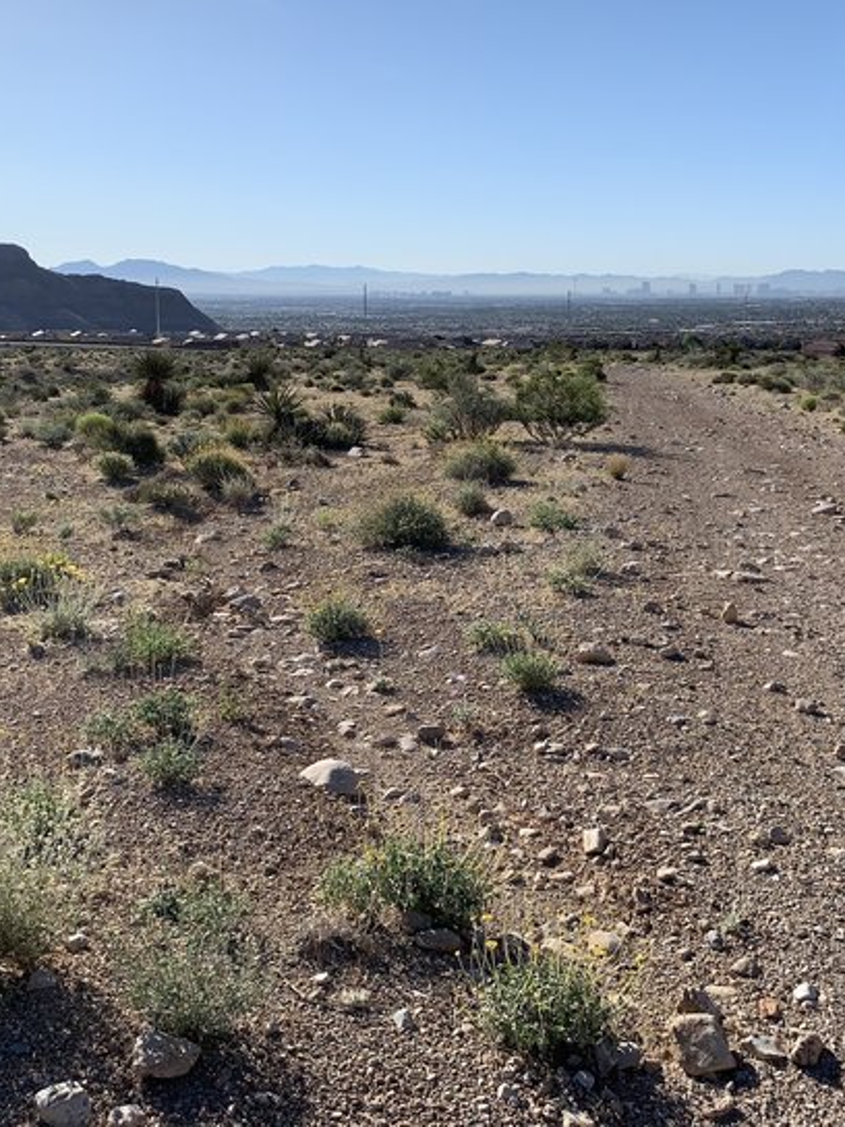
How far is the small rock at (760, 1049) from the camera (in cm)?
430.1
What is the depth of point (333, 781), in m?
6.785
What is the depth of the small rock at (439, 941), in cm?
500.0
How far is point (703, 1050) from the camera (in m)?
4.229
